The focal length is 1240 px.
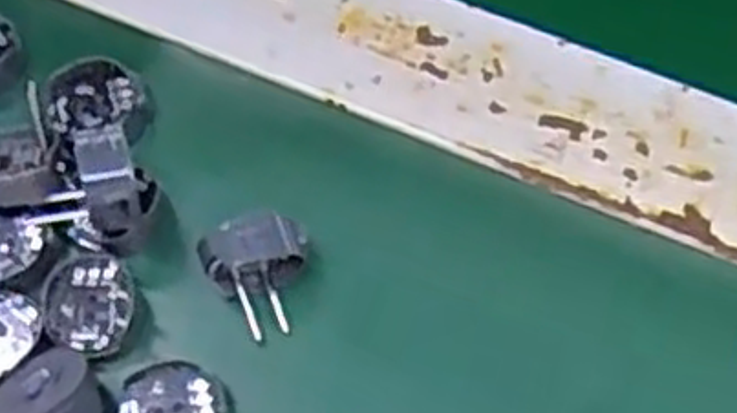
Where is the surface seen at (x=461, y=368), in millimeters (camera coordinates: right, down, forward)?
(26, 45, 340)

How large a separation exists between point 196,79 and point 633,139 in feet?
0.433

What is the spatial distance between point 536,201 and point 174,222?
10.6 centimetres

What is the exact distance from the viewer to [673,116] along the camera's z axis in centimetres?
37.3

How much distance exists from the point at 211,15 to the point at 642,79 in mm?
133

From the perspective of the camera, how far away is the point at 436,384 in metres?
0.340

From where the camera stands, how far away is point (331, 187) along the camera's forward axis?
36.6 cm

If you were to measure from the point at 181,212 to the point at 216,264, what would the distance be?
3.5 centimetres

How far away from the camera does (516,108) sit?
37.5cm

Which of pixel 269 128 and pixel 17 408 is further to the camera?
pixel 269 128

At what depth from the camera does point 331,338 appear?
348 millimetres

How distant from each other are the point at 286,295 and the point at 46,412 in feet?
0.239

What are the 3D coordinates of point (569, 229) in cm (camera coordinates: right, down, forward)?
(5.8, 0.7, 35.6)

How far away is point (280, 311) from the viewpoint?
35.0 cm

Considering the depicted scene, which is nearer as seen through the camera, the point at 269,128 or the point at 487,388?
the point at 487,388

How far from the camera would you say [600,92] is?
376mm

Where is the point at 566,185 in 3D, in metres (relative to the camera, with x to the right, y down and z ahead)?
(0.058, -0.006, 0.364)

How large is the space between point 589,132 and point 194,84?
0.390 feet

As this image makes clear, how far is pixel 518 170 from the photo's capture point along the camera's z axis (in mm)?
367

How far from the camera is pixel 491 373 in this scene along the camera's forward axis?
33.8 centimetres
